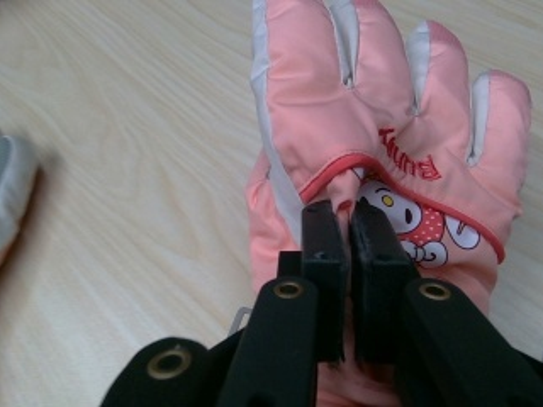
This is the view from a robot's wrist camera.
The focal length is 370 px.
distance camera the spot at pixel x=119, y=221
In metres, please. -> ~0.214 m
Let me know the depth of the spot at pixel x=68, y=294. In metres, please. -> ~0.199 m
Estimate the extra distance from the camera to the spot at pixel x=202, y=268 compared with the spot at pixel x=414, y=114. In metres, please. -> ~0.064 m
